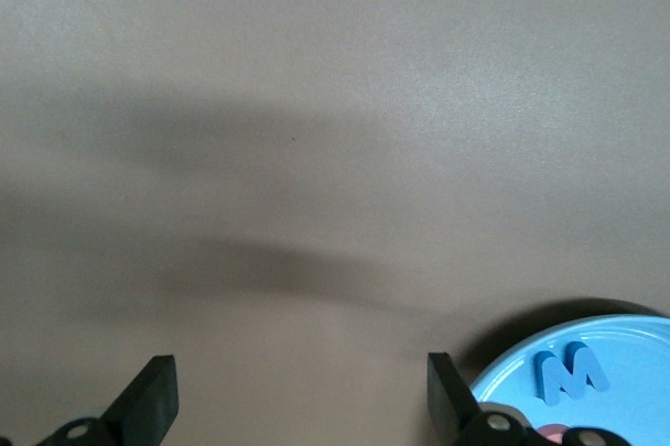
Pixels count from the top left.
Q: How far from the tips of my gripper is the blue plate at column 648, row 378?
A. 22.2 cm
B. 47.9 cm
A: A. 22.2 cm
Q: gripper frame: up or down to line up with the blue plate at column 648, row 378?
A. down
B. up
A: A. down
